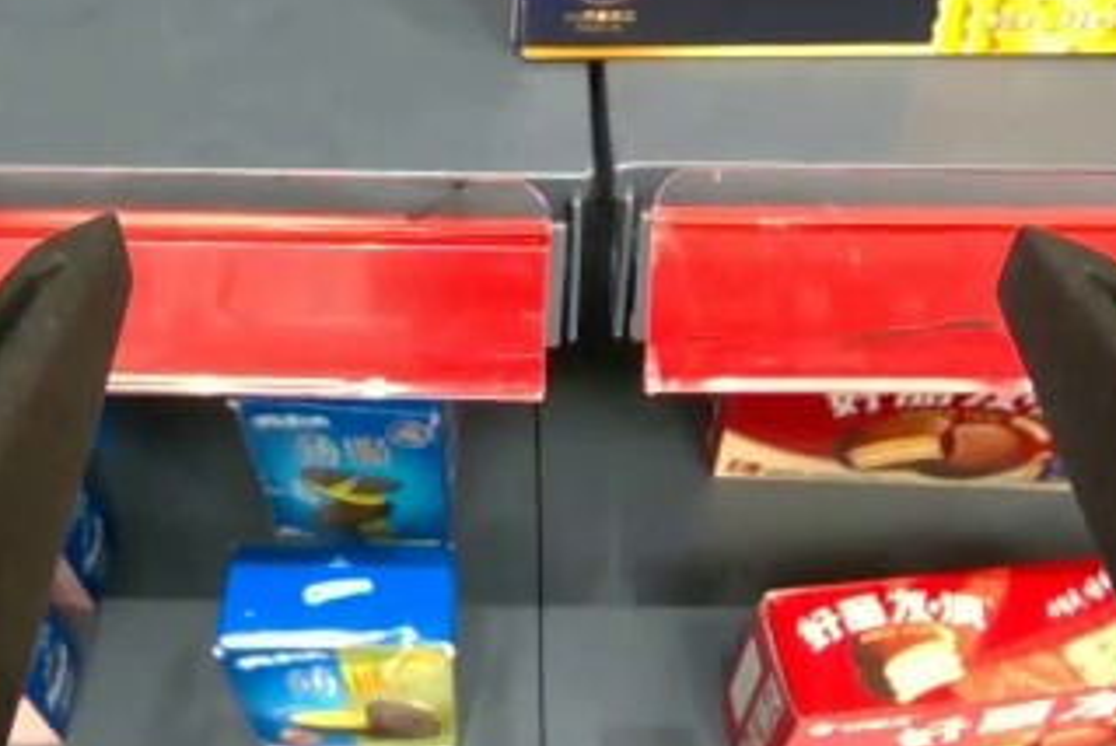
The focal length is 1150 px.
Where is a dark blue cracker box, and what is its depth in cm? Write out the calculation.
Position in the image: (337, 639)
Edges: (218, 651), (453, 651)
Size in the image = 453 - 218 = 235 px
Actual size ≈ 9.6 cm
Distance = focal length × actual size / size in the image = 1150 × 9.6 / 235 = 47.0 cm
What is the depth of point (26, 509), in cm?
9.5
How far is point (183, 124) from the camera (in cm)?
24.5
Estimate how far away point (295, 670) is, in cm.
48.2
